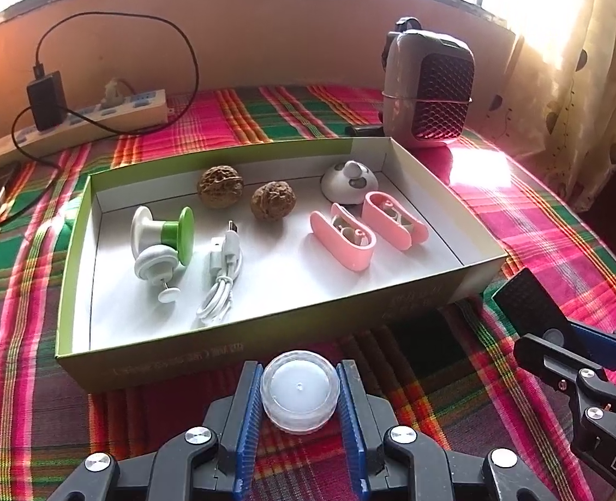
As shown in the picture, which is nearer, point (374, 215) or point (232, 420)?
point (232, 420)

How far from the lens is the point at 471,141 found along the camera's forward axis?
419 mm

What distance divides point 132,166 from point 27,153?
23.0 centimetres

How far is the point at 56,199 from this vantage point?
0.234 meters

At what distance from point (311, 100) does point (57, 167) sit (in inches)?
13.23

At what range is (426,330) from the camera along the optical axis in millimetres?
174

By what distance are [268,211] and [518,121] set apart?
0.680 m

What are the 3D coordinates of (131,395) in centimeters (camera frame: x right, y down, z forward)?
(-8.2, 6.5, 12.9)

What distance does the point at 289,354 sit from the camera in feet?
0.369

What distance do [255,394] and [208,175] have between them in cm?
16.0

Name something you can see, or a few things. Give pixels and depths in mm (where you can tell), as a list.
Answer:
- open box (244,346): 138 mm
- pink clips (345,236): 209 mm
- small jar (299,398): 104 mm
- power strip (80,124): 302 mm
- coiled white cable (222,275)

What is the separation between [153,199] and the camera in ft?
0.746

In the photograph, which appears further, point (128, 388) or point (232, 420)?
point (128, 388)

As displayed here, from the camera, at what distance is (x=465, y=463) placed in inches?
2.57

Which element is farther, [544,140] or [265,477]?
[544,140]

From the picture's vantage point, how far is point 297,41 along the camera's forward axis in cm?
44.6

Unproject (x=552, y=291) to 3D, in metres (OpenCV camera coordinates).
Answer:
(0.191, 0.026, 0.210)

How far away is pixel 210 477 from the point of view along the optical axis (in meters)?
0.063
